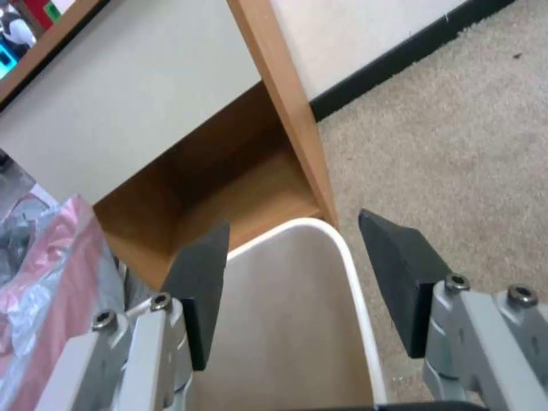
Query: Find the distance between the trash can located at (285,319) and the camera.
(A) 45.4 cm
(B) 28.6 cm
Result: (B)
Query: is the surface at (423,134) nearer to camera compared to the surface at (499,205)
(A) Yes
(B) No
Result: (B)
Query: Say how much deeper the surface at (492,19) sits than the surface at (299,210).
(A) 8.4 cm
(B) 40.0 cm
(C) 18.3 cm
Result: (A)
